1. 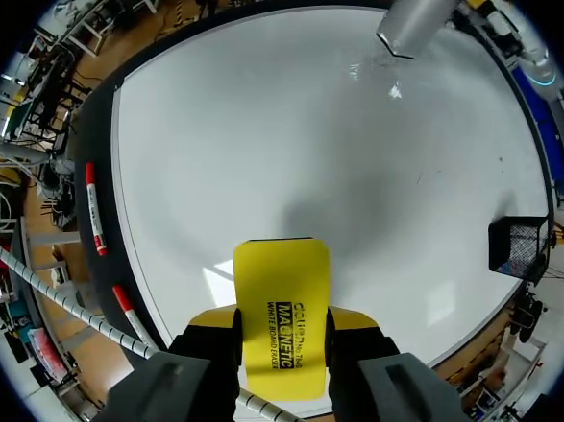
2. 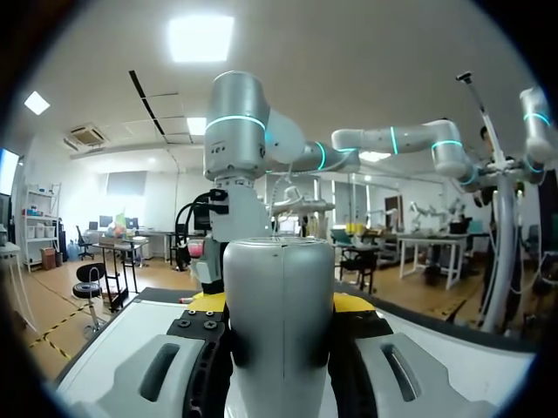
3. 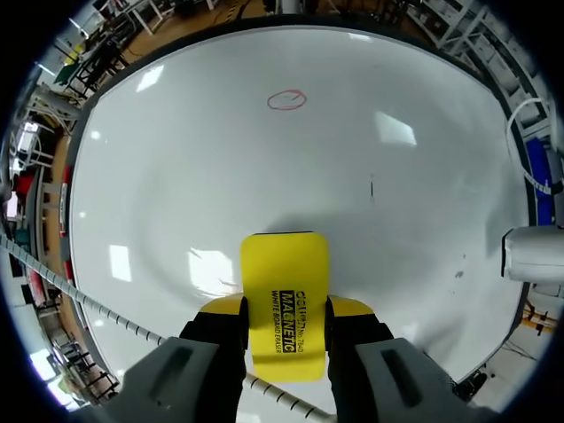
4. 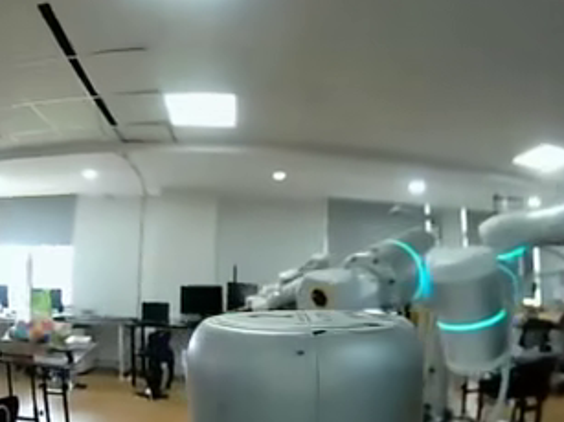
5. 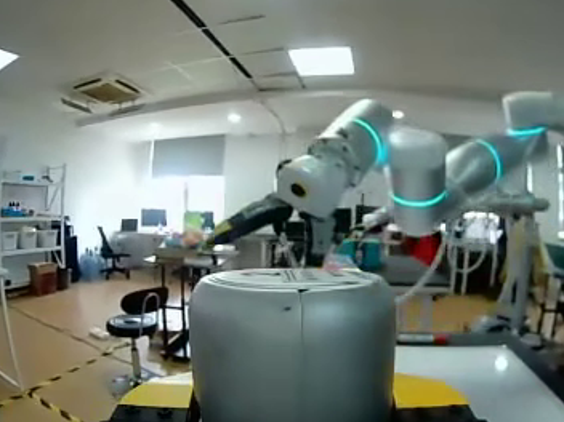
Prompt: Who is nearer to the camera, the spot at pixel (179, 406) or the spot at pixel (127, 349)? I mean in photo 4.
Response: The spot at pixel (179, 406) is in front.

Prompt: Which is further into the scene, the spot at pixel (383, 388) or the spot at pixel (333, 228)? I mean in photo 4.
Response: I think the spot at pixel (333, 228).

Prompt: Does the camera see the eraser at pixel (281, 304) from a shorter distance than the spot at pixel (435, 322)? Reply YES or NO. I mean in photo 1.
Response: YES

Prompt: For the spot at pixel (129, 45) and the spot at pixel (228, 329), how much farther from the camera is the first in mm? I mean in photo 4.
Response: by 2186 millimetres

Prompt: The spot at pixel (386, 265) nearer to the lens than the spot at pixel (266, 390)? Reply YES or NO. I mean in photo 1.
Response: NO

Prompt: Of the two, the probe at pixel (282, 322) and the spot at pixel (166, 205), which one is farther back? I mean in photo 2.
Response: My answer is the spot at pixel (166, 205).

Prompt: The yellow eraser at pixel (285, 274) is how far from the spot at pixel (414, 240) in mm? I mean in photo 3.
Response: I'd say 119 millimetres.

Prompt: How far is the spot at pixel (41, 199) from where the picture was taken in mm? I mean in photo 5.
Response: Close to 3961 millimetres.

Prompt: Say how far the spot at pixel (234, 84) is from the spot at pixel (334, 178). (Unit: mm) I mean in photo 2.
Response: I get 4708 millimetres.

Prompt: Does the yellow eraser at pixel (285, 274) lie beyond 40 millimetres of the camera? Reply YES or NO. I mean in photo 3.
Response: YES

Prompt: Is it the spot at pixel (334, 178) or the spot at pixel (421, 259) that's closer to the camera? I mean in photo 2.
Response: The spot at pixel (421, 259), I think.

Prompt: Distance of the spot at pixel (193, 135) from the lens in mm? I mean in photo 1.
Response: The camera is 193 millimetres from the spot at pixel (193, 135).

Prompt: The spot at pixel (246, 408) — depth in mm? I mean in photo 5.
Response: 68 millimetres from the camera.

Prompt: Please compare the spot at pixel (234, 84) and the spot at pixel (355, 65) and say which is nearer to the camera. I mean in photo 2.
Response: The spot at pixel (234, 84) is nearer the lens.

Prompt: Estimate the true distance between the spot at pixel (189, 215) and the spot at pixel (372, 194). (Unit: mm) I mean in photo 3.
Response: My estimate is 150 millimetres.

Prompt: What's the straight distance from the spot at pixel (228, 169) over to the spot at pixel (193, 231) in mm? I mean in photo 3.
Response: That's roughly 59 millimetres.

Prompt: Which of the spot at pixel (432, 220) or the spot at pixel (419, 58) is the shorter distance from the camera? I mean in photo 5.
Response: The spot at pixel (432, 220).

